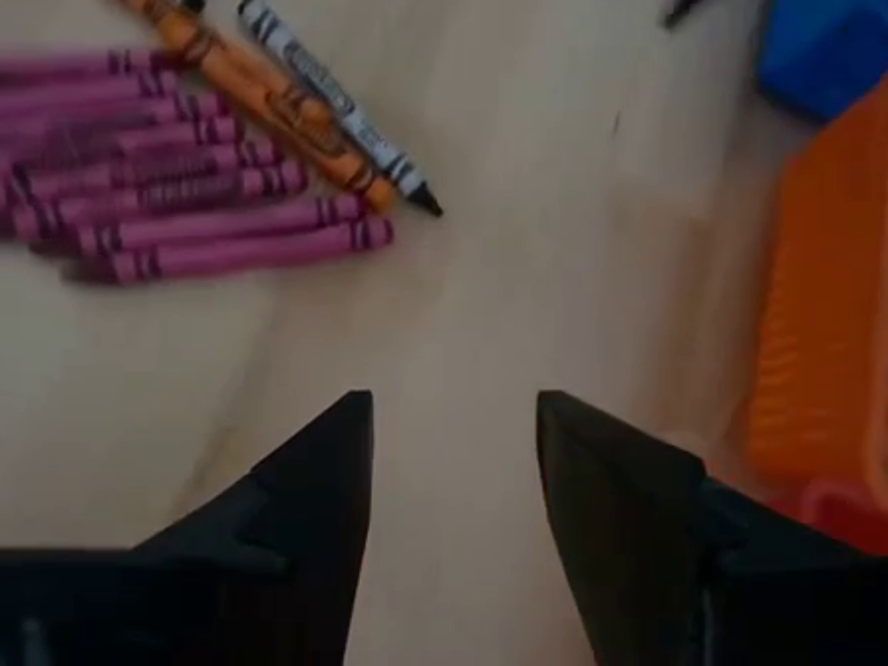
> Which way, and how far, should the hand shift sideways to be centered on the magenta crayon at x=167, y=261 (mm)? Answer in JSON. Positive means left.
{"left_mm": 77}
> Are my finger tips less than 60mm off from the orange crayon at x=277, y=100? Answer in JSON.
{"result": false}
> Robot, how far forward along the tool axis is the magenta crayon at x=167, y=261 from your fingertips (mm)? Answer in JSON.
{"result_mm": 75}
